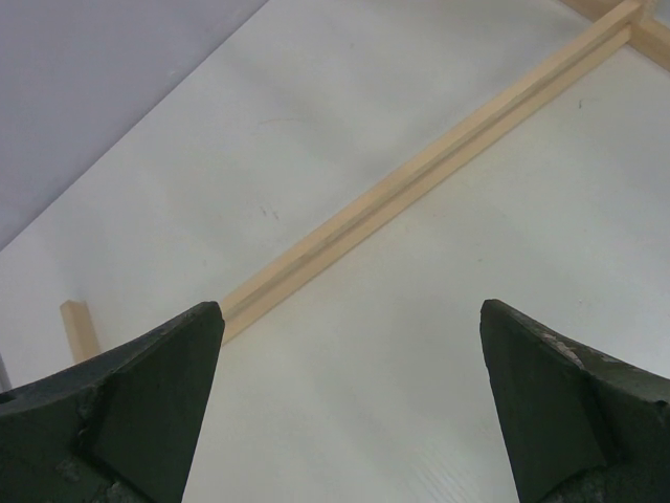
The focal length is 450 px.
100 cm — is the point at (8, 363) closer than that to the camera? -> Yep.
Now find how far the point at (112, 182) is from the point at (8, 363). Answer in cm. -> 22.9 cm.
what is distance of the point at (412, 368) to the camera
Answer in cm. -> 35.6 cm.
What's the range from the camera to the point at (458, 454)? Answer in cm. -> 32.4 cm.
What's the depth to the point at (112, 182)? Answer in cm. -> 55.1 cm.
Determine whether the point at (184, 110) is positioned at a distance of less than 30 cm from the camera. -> Nope.
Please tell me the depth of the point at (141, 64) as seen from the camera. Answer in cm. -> 53.5 cm.
